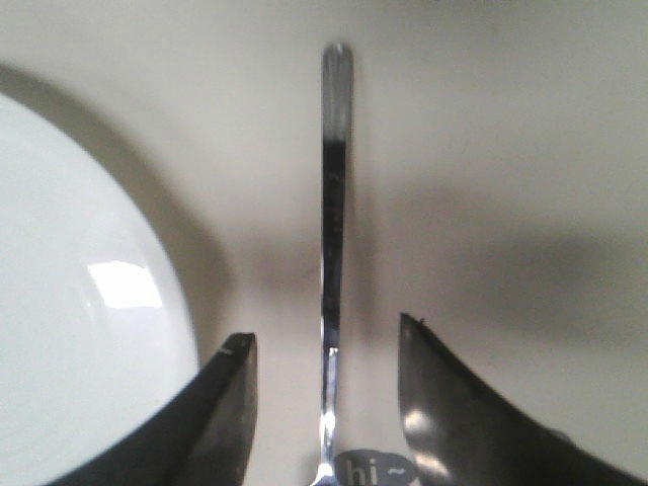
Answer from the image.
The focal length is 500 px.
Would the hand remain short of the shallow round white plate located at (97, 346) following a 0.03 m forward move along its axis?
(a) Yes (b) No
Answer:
(a)
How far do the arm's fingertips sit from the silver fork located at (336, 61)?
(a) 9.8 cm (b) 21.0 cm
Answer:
(a)
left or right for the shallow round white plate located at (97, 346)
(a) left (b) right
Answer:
(a)
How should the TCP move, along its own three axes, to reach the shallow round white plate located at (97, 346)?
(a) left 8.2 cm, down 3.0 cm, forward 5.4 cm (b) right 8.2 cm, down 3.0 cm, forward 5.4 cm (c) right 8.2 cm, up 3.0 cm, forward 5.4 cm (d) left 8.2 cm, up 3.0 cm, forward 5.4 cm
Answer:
(a)
